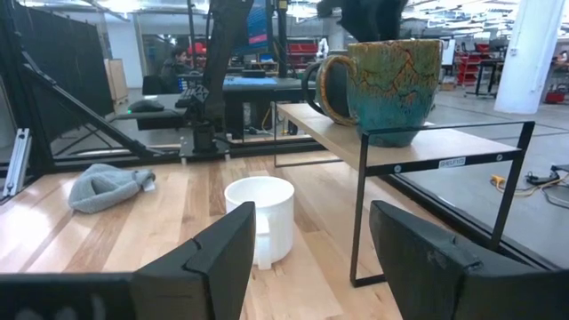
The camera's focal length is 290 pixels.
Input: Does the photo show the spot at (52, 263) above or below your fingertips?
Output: The spot at (52, 263) appears below the fingertips in the photo.
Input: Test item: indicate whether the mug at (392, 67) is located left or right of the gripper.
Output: My answer: right.
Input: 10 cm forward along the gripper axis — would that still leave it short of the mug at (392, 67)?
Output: Yes
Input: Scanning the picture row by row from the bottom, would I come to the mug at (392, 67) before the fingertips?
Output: No.
